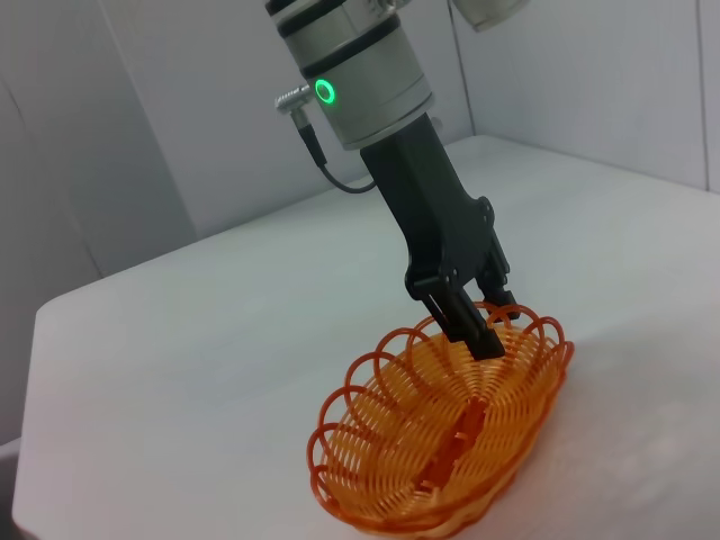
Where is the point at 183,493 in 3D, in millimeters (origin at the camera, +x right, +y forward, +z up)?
(-114, 427, -138)

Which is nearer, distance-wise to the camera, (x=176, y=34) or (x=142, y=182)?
(x=176, y=34)

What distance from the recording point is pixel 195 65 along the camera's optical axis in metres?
0.80

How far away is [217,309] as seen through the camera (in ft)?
2.15

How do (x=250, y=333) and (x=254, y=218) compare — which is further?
(x=254, y=218)

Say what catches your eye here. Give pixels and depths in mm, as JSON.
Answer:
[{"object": "grey wall", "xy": [146, 125], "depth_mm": 817}]

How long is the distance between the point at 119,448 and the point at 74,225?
0.69 m

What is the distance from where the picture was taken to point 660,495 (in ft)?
1.08

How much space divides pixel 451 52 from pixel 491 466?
66.8cm

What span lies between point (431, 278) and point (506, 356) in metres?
0.10

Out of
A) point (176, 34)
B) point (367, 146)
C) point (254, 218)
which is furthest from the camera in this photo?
point (254, 218)

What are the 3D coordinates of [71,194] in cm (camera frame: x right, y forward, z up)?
(-46.0, 107.0, 12.1)

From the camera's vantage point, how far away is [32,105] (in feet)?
3.31

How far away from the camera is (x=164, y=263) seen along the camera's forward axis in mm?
813

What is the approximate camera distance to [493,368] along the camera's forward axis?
431 mm

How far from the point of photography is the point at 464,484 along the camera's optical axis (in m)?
0.36

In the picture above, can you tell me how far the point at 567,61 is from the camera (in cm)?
70.0

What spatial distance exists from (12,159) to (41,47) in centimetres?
17.0
